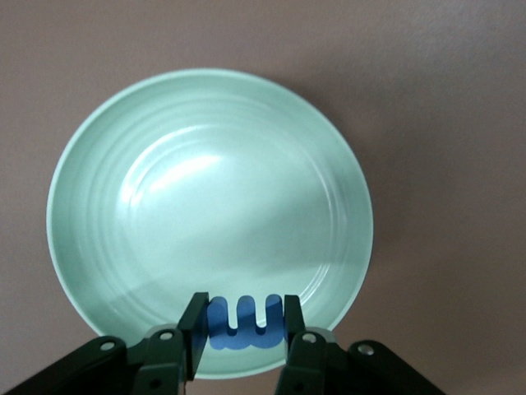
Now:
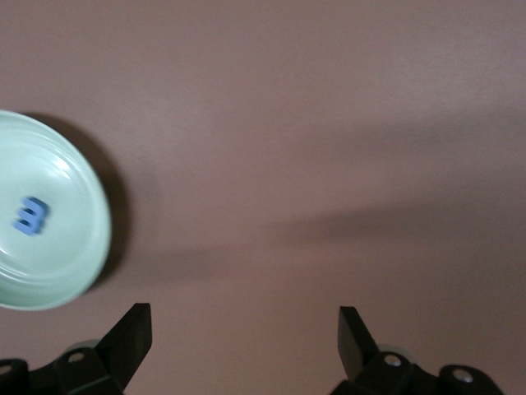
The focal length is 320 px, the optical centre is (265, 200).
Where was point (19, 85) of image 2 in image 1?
[167, 39]
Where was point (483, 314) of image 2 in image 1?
out of view
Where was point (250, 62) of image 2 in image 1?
out of view
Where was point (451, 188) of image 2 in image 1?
out of view
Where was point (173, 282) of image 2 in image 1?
[439, 271]
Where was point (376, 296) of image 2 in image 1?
out of view
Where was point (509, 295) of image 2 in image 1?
out of view
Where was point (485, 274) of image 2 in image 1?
out of view
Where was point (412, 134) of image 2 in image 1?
out of view
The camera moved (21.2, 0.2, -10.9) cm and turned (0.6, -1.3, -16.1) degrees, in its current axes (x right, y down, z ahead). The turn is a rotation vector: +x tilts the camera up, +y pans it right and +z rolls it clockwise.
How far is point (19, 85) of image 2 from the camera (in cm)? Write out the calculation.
Same point in image 1: (167, 39)
Lens distortion: small
Corrected for the turn = (167, 39) rotated by (-0.6, 1.3, 16.1) degrees = (223, 24)
Parallax in x = 223 - 19 = 204 px
Pixels from centre = 223 - 265 = -42 px
Depth = (focal length · move right - pixels from centre · move ahead) / parallax = (320 · 21.2 - (-42) · (-10.9)) / 204 = (6784 - 457.8) / 204 = 6326.2 / 204 = 31.0 cm
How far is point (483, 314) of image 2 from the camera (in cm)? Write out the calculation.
Same point in image 1: out of view, so can't triangulate
Depth ≈ 32.9 cm
